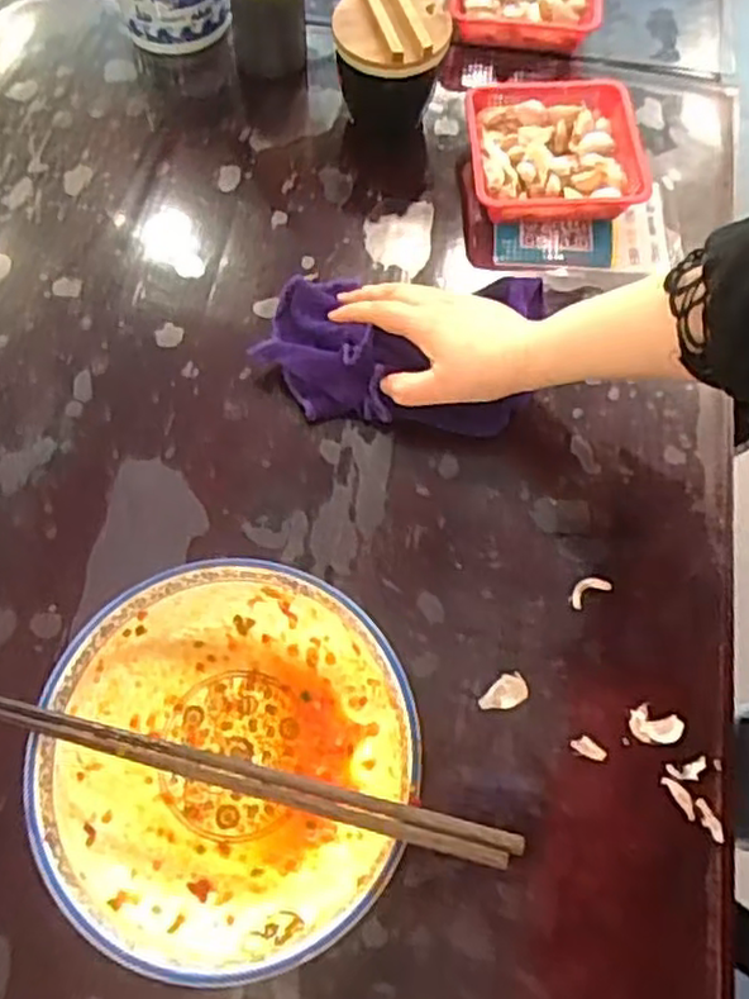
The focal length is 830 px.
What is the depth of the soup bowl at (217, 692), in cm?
44.9
